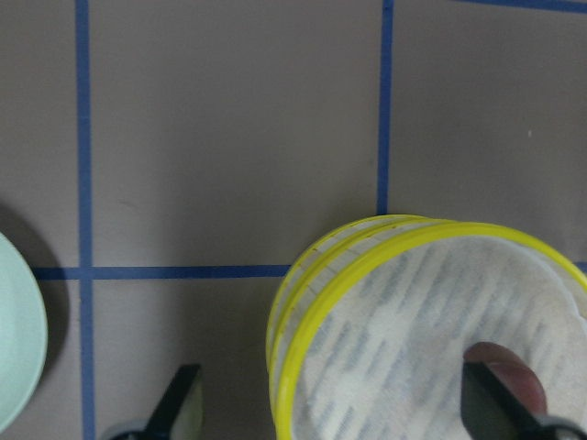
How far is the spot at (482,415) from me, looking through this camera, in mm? approx. 130 millimeters
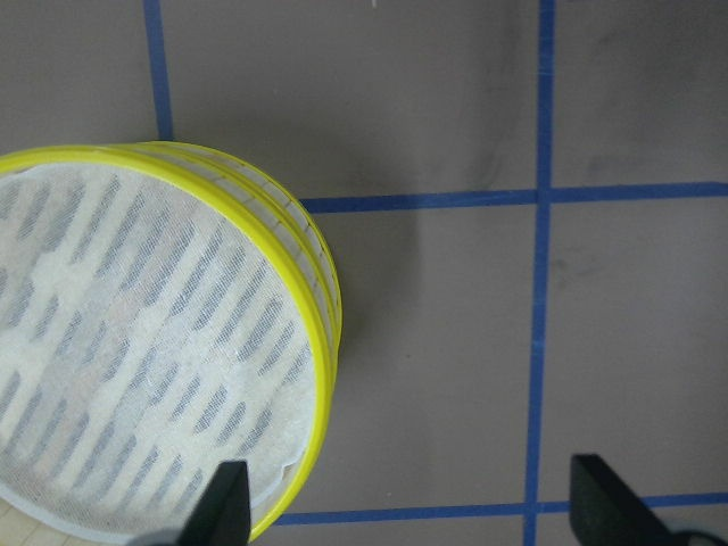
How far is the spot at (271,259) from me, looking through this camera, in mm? approx. 233 millimeters
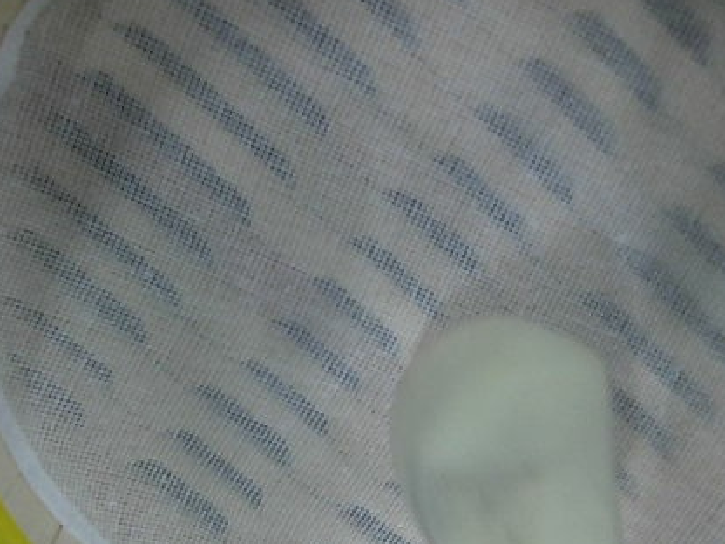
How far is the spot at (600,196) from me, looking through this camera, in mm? approx. 198 millimeters
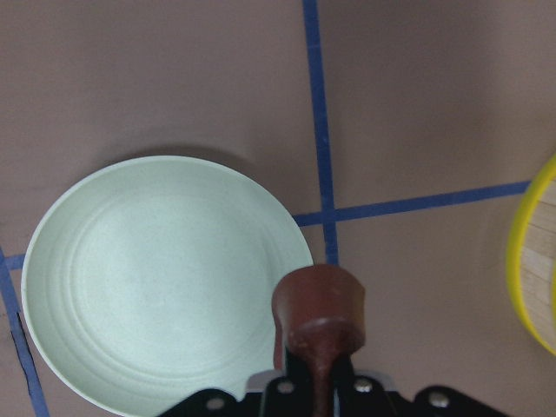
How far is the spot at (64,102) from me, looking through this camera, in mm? approx. 268 millimeters
